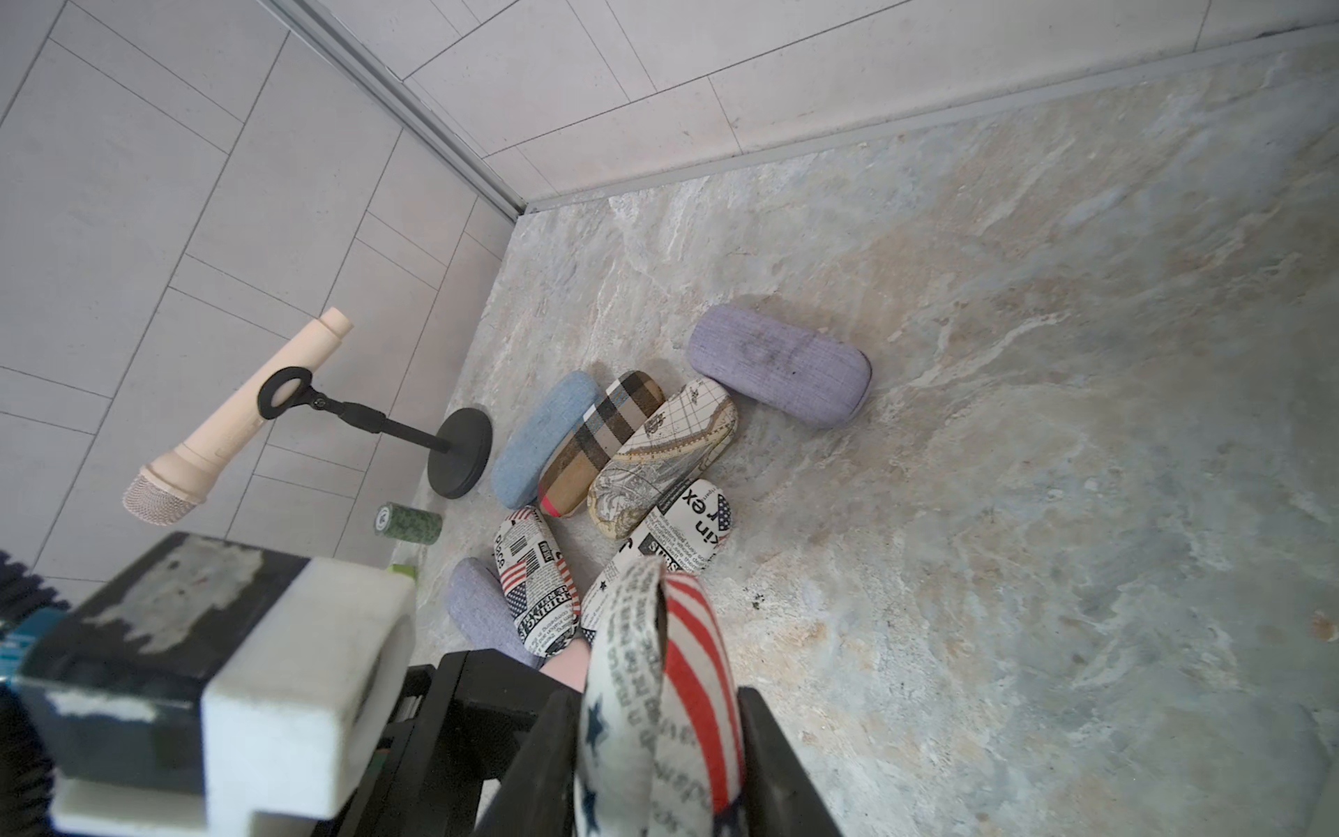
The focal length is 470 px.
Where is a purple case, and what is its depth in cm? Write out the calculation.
Location: (774, 361)
Edge pixels: (693, 332), (865, 398)
Size in the image = √((865 − 693)² + (398 − 332)²) = 184 px
Actual size ≈ 16.0 cm
Distance from the camera = focal length × actual size ÷ size in the image = 470 × 16.0 ÷ 184 = 40.9 cm
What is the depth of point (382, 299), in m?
0.68
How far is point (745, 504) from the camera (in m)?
0.39
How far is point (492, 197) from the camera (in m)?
0.74
